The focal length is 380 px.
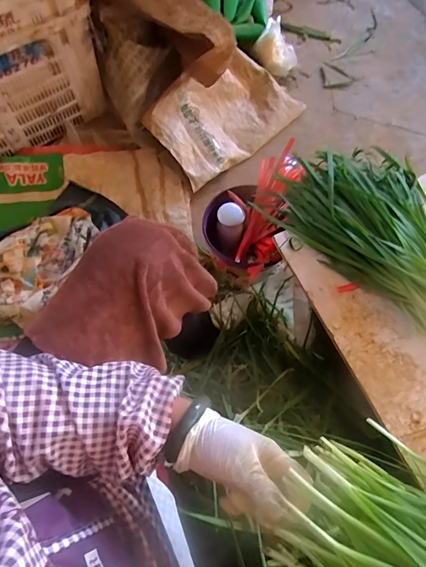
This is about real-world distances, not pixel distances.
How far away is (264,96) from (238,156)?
0.907 ft

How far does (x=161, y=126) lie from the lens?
1.06m

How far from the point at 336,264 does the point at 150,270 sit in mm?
352

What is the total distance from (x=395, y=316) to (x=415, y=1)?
5.451ft

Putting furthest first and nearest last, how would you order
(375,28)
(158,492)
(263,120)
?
(375,28)
(263,120)
(158,492)

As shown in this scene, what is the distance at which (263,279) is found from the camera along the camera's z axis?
950 mm

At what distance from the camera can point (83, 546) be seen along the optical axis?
326mm

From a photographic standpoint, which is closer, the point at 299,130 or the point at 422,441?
the point at 422,441

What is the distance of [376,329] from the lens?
63.5 cm

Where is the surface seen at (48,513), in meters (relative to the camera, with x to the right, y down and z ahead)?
(-0.141, 0.198, 0.327)

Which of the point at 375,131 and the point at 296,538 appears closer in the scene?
the point at 296,538

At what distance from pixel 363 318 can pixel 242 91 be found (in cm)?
93.1

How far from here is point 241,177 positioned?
4.155ft

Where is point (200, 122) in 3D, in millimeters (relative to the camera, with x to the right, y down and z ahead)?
(-39, -488, 1154)

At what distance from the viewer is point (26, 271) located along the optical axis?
0.90 m

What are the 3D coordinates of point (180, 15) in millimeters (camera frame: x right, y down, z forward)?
(-83, -686, 975)

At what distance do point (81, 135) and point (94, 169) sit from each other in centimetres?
16.8

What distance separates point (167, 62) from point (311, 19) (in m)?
0.79

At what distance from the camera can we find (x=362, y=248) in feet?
2.11

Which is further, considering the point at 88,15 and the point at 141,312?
the point at 88,15

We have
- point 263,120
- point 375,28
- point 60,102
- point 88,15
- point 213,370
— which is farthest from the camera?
point 375,28

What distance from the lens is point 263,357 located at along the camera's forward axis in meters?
0.81

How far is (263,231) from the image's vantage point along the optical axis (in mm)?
918
